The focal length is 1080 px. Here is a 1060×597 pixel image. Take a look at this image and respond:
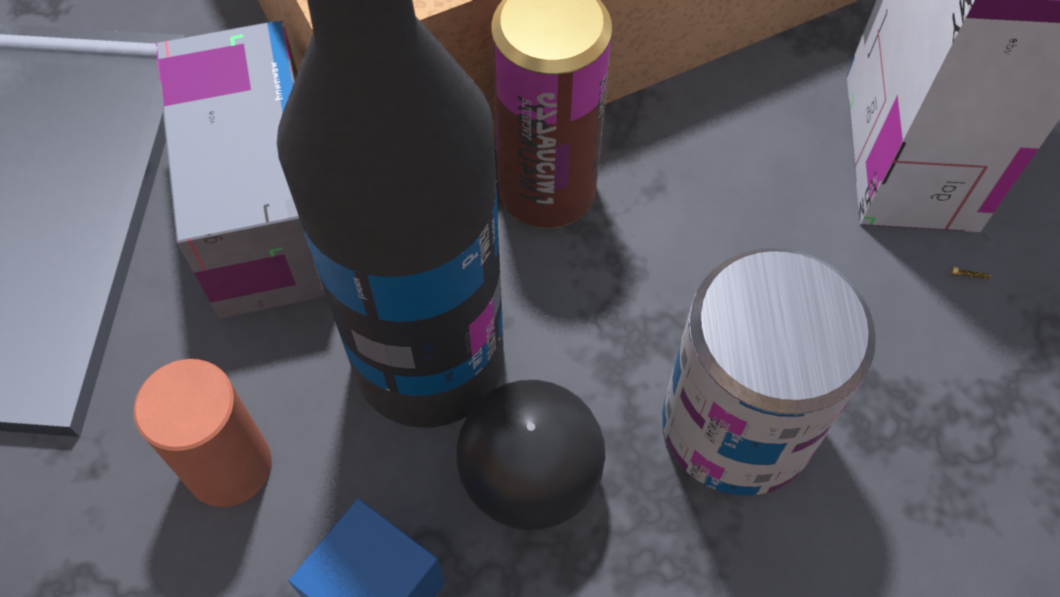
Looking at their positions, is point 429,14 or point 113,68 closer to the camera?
point 429,14

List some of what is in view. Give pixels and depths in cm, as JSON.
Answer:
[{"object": "bolt", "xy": [968, 273], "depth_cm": 56.2}, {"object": "ball", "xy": [531, 454], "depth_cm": 45.0}]

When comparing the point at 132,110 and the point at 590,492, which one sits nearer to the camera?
the point at 590,492

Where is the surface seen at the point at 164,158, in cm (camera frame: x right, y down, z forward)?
(-20.3, -7.8, 60.0)

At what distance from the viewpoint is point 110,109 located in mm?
612

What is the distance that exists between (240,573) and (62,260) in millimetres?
198

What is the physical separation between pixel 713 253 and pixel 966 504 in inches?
6.85

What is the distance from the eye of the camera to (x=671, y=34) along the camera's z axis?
593mm

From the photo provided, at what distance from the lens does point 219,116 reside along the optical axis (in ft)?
1.700

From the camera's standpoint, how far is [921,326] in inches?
21.70

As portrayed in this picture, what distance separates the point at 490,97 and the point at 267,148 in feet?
0.396

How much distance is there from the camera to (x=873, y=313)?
555 mm

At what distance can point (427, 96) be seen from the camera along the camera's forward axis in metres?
0.341

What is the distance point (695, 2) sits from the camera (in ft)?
1.899

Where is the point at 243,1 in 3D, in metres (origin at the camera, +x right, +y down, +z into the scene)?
(-0.174, -0.180, 0.655)

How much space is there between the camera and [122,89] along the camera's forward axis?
2.030 ft

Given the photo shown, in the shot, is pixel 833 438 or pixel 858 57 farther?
pixel 858 57

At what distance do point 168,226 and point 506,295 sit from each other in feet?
0.612
